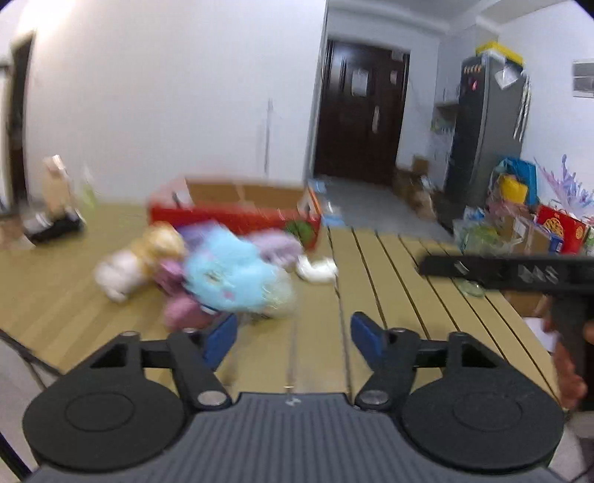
Q: How far away from the viewer does the surface at x=319, y=125 sit (centimeters)?
A: Around 357cm.
Q: What's the distance from my viewpoint to the surface at x=262, y=68 (centimeters)?
A: 140cm.
Q: Which one's nearer, the surface at x=103, y=317 or the surface at x=147, y=71?
A: The nearer one is the surface at x=103, y=317.
Q: Compared with the surface at x=97, y=326, is the surface at x=90, y=252 farther from the camera? Answer yes or no.
A: Yes
Q: need distance the surface at x=262, y=68 to the surface at x=90, y=252
Give it in centimeters.
A: That's roughly 148cm.
Q: Estimate how far the surface at x=147, y=71 lies from the surface at x=97, y=326 in the physical scene. Give it in centimeters.
A: I get 191cm.
Q: For this image, determine the depth of the surface at x=72, y=127. Give it in centimeters.
A: Around 161cm.
